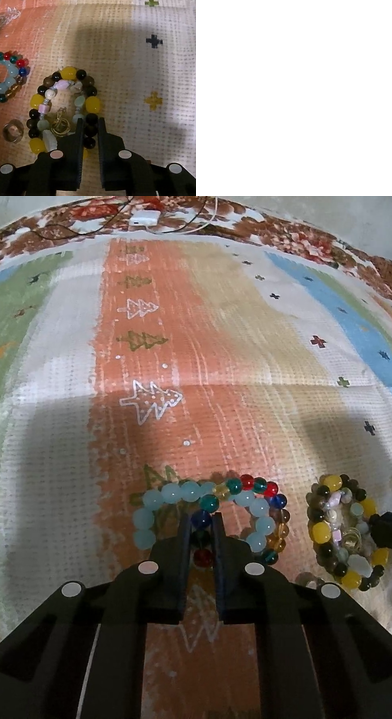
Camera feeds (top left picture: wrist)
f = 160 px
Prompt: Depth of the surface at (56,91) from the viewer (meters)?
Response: About 0.141 meters from the camera.

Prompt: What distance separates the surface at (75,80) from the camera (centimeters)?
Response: Somewhere near 14.0 centimeters.

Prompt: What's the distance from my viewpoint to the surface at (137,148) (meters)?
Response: Looks like 0.119 meters.

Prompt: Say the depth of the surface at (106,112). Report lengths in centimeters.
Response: 13.1 centimeters or so.

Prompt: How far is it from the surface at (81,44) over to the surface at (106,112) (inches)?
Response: About 2.8 inches apart.

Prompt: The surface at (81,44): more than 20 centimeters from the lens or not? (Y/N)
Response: N.

